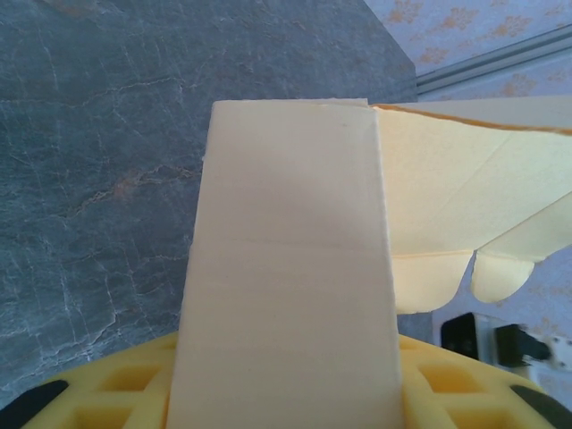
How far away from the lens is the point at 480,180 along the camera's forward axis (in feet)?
0.427

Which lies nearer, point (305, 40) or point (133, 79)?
point (133, 79)

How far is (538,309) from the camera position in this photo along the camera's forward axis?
1.797ft

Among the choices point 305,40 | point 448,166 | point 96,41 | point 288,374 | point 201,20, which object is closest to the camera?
point 288,374

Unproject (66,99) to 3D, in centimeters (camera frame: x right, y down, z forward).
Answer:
(-11.4, -6.2, 18.5)

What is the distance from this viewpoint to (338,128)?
0.267ft

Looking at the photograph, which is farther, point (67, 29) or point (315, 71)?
point (315, 71)

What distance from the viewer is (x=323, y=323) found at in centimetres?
6.4

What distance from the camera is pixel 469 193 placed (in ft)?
0.456

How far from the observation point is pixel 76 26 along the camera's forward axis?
0.193 metres

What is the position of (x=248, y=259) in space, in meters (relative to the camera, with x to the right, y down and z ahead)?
(-0.006, 0.009, 0.069)

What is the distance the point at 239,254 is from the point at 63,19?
19.7cm

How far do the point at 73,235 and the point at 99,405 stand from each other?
0.149 m

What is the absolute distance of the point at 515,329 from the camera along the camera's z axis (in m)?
0.212

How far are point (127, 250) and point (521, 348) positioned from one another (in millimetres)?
239

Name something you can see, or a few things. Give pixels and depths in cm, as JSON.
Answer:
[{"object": "paper box", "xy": [290, 269], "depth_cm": 6.8}]

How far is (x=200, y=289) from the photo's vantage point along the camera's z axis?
0.066m

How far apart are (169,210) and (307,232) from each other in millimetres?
174
